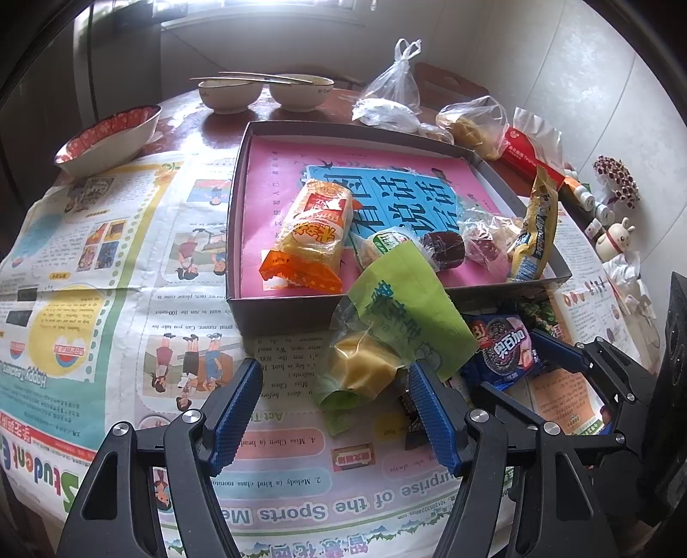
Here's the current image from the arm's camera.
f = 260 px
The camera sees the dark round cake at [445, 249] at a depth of 17.0 centimeters.
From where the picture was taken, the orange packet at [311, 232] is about 14.8 centimeters away.
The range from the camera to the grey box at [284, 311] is 12.6 centimeters.
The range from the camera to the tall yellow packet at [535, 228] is 16.4 centimeters.
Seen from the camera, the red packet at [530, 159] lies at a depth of 39.0 centimeters.
